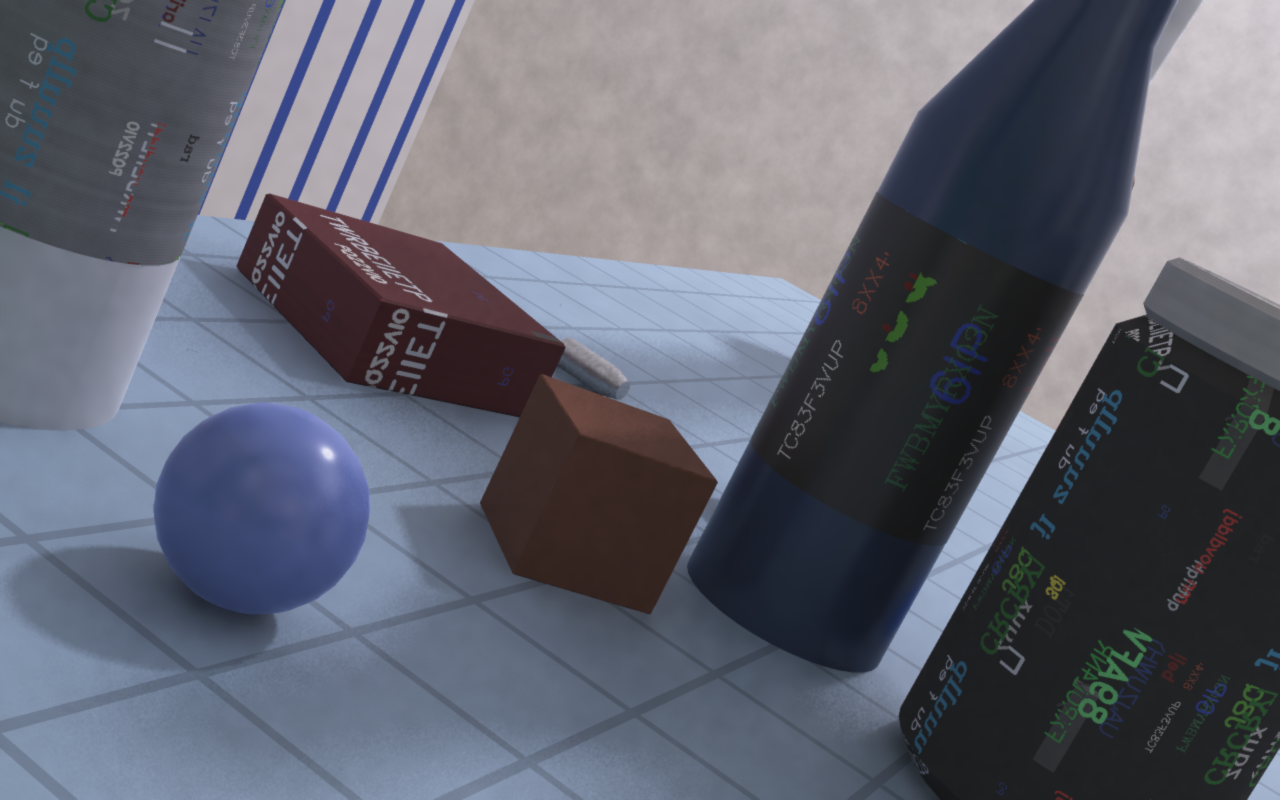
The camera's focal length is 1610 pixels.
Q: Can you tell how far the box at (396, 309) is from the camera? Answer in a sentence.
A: In camera coordinates, the box at (396, 309) has a depth of 45.8 cm.
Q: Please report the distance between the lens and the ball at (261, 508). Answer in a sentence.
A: The ball at (261, 508) sits 28.5 cm from the camera.
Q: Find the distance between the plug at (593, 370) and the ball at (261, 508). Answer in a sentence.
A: Between the plug at (593, 370) and the ball at (261, 508), the distance is 29.4 cm.
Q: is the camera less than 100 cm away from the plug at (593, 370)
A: yes
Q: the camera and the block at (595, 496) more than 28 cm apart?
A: yes
